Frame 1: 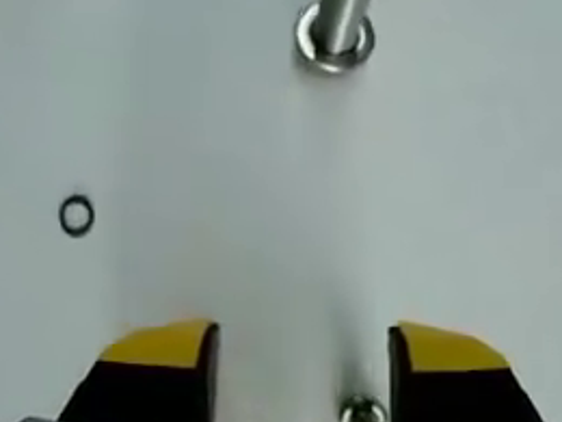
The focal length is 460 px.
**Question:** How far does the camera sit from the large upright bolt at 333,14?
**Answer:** about 6.4 inches

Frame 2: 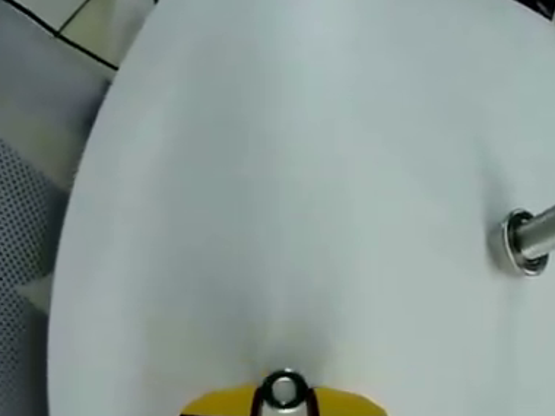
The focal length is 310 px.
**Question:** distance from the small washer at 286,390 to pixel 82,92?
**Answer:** about 8.6 inches

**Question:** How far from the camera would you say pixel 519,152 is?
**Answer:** about 6.4 inches

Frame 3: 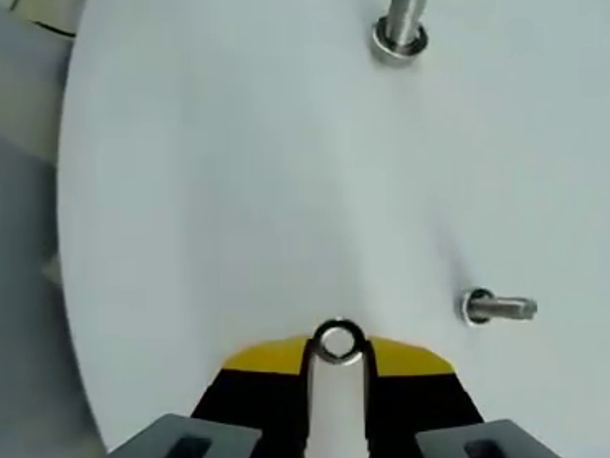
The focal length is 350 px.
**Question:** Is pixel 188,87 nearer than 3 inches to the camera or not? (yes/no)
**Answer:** no

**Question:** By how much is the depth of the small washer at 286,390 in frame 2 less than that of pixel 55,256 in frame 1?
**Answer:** 3.1 inches

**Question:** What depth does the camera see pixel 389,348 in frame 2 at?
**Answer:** about 4.6 inches

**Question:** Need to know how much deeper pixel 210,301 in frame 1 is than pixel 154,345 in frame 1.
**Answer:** about 3.5 inches

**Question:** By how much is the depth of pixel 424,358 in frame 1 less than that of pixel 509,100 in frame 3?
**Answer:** 3.8 inches

